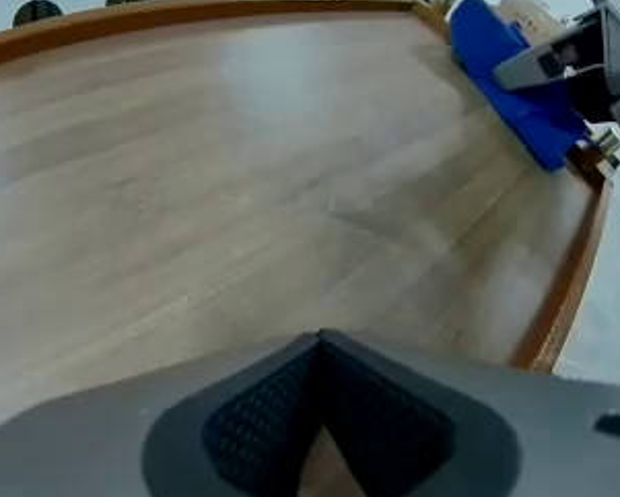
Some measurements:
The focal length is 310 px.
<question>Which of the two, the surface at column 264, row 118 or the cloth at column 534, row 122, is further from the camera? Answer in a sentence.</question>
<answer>It's the cloth at column 534, row 122.</answer>
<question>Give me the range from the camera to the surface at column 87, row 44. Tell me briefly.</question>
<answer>Maybe 13.8 cm.</answer>
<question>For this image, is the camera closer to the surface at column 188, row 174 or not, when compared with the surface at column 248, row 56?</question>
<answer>yep</answer>
